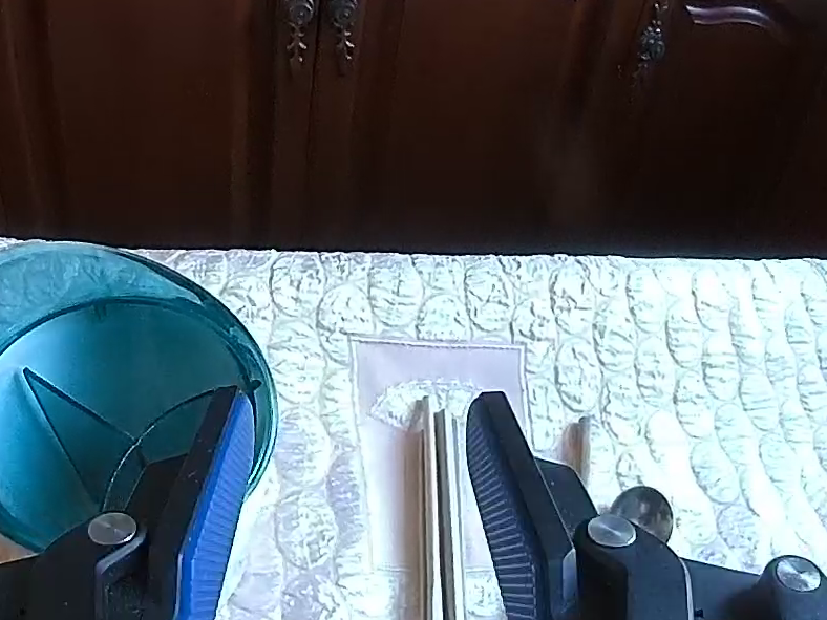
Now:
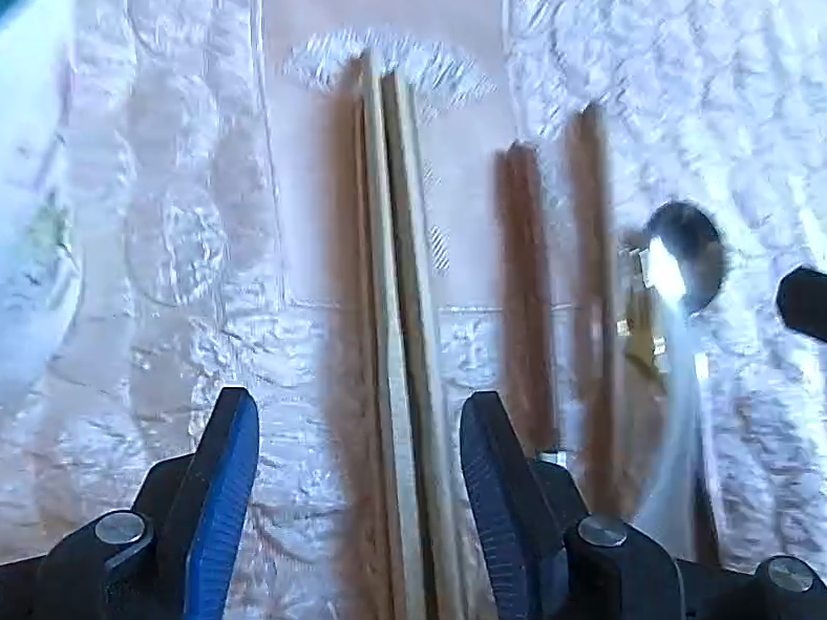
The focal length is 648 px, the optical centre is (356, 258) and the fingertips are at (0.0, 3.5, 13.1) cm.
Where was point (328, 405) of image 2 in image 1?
out of view
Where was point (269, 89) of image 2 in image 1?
[361, 426]
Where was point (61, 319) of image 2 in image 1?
[236, 570]
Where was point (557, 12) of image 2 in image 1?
[560, 352]
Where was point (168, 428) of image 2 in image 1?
out of view
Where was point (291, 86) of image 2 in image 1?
[376, 424]
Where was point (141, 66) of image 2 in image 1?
[277, 410]
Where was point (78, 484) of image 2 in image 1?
out of view
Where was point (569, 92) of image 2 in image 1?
[566, 411]
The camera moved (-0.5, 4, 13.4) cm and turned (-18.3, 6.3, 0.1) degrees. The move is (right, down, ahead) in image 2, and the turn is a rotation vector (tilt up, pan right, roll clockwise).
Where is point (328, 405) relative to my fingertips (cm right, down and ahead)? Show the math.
In image 1: out of view, so can't triangulate
Depth ≈ 17.5 cm
Right of the camera = (x - centre x) * depth / focal length = (328 - 356) * 17.5 / 648 = -0.8 cm
Down from the camera = (y - centre y) * depth / focal length = (405 - 258) * 17.5 / 648 = 4.0 cm
Offset = (right, down, depth) - fingertips = (-0.8, 4.0, 17.5) - (0.0, 3.5, 13.1) = (-0.8, 0.5, 4.4) cm
Between the fingers? no
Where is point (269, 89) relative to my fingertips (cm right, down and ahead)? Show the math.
In image 1: (361, 426)
Lens distortion: too large to triangulate
Depth ≈ 22.5 cm
Right of the camera ≈ -3.1 cm
Down from the camera ≈ -6.0 cm
Offset = (right, down, depth) - fingertips = (-3.1, -6.0, 22.5) - (0.0, 3.5, 13.1) = (-3.1, -9.5, 9.4) cm
Between the fingers? no
